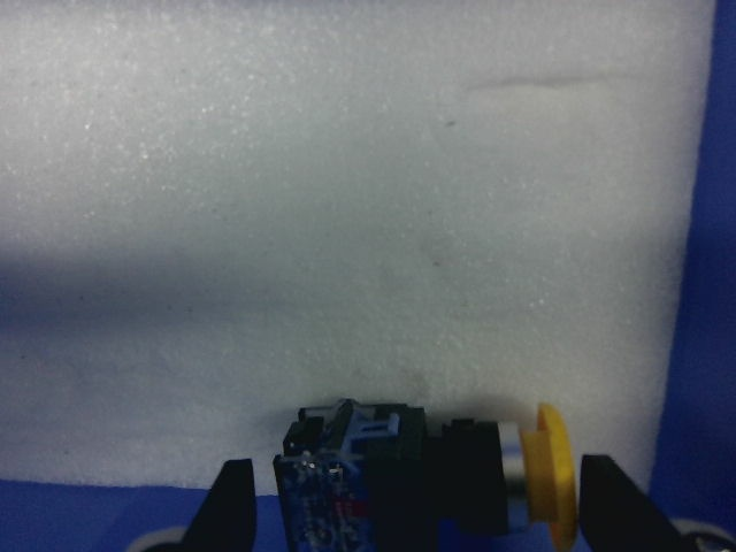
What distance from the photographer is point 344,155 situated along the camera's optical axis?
15.2 centimetres

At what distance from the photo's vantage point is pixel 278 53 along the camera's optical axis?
148 millimetres

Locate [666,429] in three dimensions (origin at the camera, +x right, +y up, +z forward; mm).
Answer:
(88, -47, 160)

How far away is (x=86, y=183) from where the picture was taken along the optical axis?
16.0cm

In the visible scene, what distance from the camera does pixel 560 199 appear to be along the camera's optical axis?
0.15 m

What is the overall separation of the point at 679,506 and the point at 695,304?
0.06 m

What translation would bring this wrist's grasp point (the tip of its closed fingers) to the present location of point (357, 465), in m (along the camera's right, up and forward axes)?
(-0.016, 0.009, -0.021)

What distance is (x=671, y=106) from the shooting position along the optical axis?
0.14 metres

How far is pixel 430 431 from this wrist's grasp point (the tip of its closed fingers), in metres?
0.01

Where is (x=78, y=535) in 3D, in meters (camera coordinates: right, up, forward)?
(-0.090, -0.079, 0.161)

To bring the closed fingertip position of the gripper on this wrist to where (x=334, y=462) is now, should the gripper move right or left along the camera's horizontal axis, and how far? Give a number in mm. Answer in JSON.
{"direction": "left", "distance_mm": 22}

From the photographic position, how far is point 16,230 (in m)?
0.17

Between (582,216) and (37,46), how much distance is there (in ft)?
0.54

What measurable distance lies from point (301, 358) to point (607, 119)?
11.2 cm

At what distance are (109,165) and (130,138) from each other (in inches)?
0.41

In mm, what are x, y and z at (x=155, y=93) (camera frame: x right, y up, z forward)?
(-62, 52, 153)

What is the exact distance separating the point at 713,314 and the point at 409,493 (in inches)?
3.74

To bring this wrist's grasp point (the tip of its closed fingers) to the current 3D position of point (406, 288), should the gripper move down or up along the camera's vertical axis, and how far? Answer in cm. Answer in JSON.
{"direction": "up", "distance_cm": 5.5}

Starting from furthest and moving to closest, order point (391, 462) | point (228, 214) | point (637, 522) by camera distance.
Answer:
point (228, 214) → point (391, 462) → point (637, 522)

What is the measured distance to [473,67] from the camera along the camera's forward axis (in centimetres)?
14.5

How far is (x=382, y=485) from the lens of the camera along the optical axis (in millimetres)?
140

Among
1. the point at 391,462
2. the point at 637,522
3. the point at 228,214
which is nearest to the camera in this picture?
the point at 637,522

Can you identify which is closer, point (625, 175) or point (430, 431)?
point (625, 175)

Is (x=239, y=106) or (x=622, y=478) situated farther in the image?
(x=239, y=106)

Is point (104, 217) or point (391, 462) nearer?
point (391, 462)

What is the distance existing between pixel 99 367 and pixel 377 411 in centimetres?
9.2

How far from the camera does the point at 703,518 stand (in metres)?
0.15
